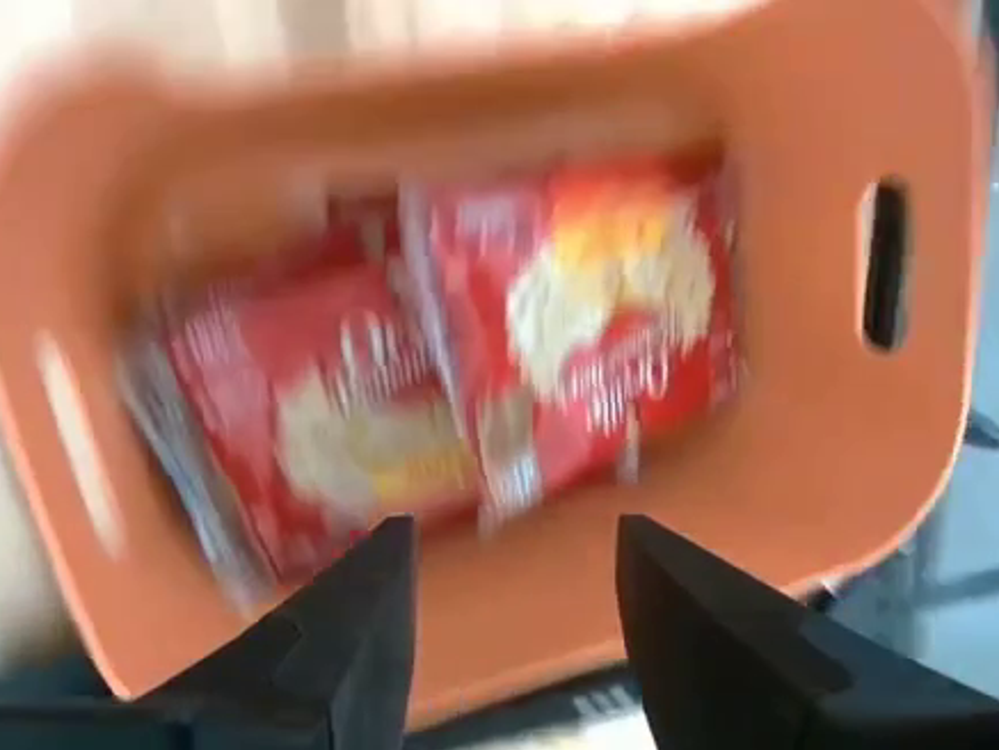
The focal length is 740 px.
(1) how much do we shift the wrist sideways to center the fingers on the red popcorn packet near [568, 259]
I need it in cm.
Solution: Maybe 3.0 cm to the right.
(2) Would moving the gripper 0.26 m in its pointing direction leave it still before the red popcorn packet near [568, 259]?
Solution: no
